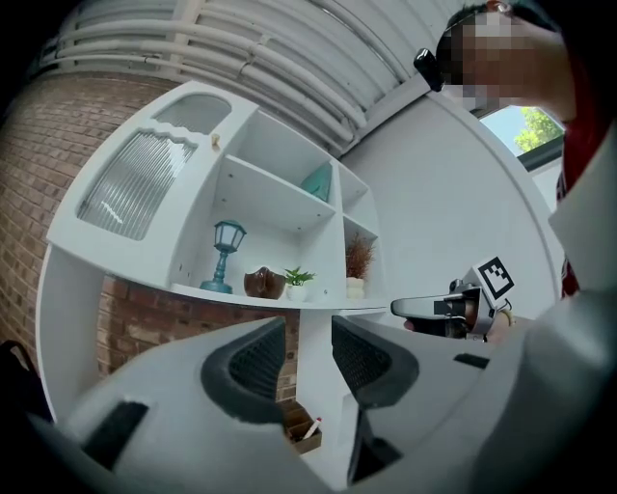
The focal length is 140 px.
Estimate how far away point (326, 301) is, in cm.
43.2
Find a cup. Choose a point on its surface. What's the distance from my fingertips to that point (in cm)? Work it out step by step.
Where the fingertips would meet: pixel (318, 312), depth ~ 11.0 cm
Cup: pixel (263, 284), depth ~ 29.7 cm
Forward = object depth - fingertip depth = 29.7 - 11.0 = 18.7 cm
Right of the fingertips ~ -10.3 cm
Down from the fingertips ~ 2.9 cm
Straight-line distance = sqrt(forward**2 + right**2 + down**2) = sqrt(18.7**2 + (-10.3)**2 + 2.9**2) = 21.5 cm
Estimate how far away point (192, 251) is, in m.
0.33
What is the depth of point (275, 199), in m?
0.46
